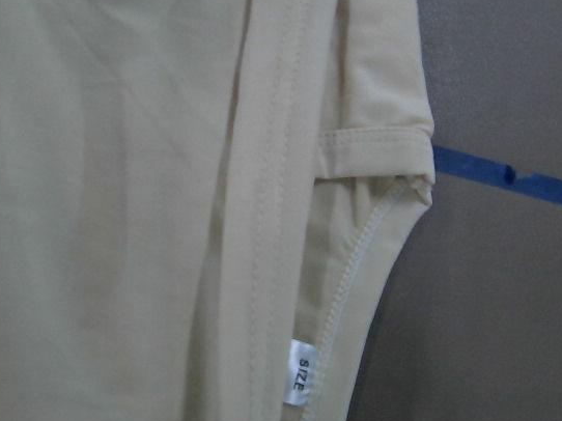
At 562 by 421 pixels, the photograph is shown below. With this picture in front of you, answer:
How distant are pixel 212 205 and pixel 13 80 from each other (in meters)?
0.08

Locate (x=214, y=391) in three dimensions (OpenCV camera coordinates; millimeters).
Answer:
(-22, 60, 156)

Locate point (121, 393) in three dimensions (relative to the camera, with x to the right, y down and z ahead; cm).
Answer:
(-5.1, 5.8, 15.1)

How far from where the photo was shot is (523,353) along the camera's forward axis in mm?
180

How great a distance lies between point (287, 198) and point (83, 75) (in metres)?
0.08

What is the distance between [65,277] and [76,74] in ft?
0.23

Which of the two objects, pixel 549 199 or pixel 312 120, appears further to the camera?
pixel 549 199

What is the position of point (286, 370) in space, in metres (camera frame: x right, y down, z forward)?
(0.002, 0.053, 0.159)

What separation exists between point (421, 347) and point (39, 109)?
156mm

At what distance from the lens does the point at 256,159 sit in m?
0.17

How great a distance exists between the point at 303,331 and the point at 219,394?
1.37 inches

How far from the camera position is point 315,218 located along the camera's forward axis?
0.17 meters

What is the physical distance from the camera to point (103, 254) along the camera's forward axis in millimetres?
157

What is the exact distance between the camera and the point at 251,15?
176 mm

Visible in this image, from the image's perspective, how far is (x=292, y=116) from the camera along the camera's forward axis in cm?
16.9

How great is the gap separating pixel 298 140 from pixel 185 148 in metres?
0.04

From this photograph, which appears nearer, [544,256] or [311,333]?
[311,333]

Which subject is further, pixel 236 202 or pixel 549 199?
pixel 549 199

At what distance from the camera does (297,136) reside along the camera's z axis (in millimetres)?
168

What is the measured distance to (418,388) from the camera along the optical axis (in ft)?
0.56

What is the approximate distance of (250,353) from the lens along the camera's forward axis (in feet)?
0.51
